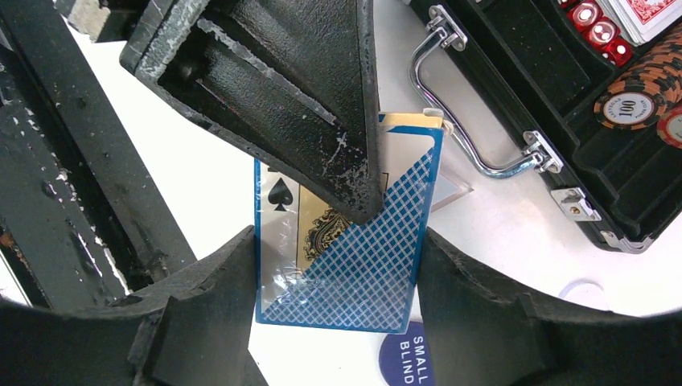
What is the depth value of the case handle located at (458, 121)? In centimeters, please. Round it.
25 cm
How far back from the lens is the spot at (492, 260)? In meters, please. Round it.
0.25 m
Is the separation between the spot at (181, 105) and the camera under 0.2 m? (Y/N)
Y
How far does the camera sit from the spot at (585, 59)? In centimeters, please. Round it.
26 cm
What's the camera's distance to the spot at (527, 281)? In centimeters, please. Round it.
25 cm
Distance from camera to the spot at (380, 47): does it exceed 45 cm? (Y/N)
N
